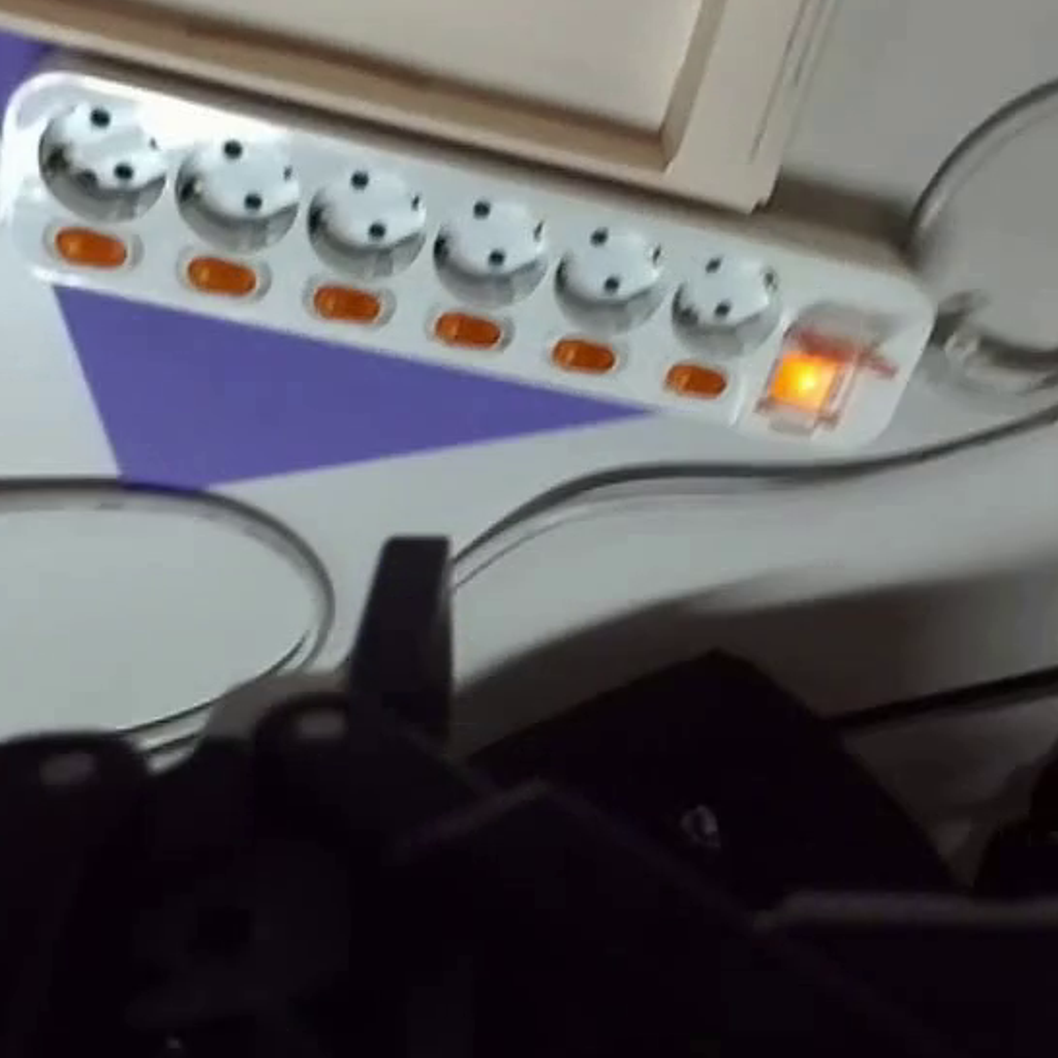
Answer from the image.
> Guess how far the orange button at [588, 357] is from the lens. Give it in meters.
Estimated at 0.497 meters.
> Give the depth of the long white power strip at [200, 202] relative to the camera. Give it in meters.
About 0.469 meters.
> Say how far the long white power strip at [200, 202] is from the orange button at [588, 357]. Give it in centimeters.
The distance is about 14.0 centimeters.
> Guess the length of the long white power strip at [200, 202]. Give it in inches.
I'd put the long white power strip at [200, 202] at 12.3 inches.
